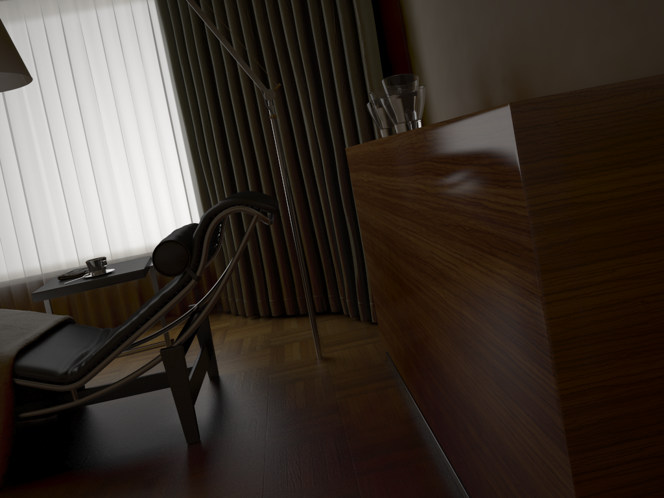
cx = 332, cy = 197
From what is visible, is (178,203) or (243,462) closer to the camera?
(243,462)

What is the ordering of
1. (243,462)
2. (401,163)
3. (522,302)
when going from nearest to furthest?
(522,302)
(401,163)
(243,462)

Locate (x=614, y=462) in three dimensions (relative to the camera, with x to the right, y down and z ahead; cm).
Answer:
(34, 32, 69)

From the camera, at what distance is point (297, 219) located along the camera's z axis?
322 centimetres

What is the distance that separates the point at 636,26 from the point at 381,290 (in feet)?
4.08

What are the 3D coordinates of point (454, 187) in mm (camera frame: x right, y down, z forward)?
(199, -17, 934)

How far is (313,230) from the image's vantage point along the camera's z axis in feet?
10.6

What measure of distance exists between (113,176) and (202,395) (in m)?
1.83

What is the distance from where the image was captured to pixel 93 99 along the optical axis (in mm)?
3645

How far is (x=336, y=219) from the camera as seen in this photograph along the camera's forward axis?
298cm

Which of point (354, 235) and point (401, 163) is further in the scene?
point (354, 235)

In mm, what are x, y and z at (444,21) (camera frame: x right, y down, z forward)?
(425, -664, 2164)

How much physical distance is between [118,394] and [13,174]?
2.06 meters

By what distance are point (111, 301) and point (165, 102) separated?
1.34m

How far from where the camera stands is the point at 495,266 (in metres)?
0.81

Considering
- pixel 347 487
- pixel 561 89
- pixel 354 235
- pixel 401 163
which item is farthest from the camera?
pixel 354 235

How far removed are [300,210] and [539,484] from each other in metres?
2.45

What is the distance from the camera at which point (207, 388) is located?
2458 mm

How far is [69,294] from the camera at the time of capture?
2.65m

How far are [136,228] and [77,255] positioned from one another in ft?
1.32

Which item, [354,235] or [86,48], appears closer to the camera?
[354,235]

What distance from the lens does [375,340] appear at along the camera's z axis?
265 cm

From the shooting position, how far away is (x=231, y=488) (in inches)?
64.3
